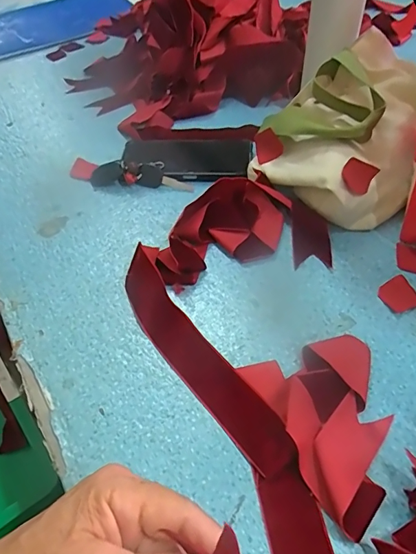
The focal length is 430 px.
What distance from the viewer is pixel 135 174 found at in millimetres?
514

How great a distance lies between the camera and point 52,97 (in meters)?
0.690

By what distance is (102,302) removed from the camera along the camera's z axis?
1.330 feet

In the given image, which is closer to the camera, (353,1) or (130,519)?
(130,519)

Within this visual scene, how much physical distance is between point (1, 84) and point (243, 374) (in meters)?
0.657

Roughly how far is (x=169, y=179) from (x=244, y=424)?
1.019 feet

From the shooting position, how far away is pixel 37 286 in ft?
1.386

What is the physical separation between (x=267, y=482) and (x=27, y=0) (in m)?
1.124

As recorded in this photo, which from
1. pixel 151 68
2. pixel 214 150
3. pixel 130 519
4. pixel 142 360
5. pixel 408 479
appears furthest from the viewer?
pixel 151 68

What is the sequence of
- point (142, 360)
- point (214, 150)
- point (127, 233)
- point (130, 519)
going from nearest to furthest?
point (130, 519) < point (142, 360) < point (127, 233) < point (214, 150)

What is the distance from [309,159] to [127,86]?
362 mm

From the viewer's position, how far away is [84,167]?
553mm

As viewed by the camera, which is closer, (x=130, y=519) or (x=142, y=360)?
(x=130, y=519)

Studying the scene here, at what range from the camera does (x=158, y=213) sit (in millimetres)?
490

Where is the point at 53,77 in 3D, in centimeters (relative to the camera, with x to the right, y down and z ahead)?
(-25.9, -33.5, 72.1)

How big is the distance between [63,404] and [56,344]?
0.191 feet

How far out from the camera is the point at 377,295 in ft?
1.315

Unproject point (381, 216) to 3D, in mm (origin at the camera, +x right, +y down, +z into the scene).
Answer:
(185, -65, 455)

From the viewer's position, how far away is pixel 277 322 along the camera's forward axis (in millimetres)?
385

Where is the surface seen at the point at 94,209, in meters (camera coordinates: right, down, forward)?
(-0.132, -0.079, 0.498)

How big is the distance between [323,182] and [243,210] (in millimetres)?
87

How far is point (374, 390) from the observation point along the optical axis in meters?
0.339

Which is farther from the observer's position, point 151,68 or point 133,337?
point 151,68
